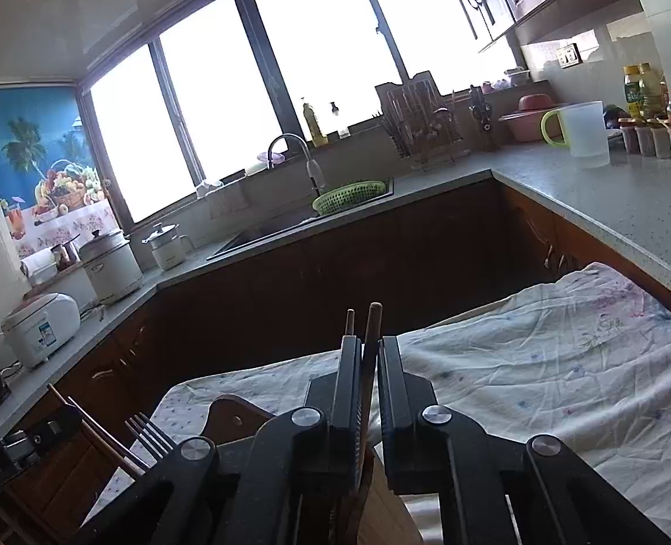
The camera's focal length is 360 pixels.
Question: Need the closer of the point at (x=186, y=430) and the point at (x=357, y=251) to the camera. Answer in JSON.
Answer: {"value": "point at (x=186, y=430)"}

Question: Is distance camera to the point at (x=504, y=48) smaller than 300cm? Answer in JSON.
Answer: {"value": true}

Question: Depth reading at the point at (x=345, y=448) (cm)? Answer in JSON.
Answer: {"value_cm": 8}

